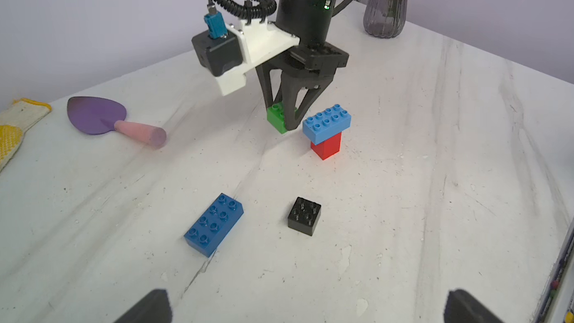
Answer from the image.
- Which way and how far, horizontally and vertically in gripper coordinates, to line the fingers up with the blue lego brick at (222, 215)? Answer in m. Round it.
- left: 0.11 meters, down: 0.13 meters
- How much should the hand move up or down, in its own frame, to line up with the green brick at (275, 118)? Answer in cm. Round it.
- down: 4 centimeters
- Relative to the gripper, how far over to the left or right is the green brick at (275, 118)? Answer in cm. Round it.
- left: 5 centimeters
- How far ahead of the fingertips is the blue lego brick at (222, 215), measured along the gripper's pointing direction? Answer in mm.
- 200 millimeters
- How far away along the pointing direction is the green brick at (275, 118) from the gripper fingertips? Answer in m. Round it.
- 0.27 meters
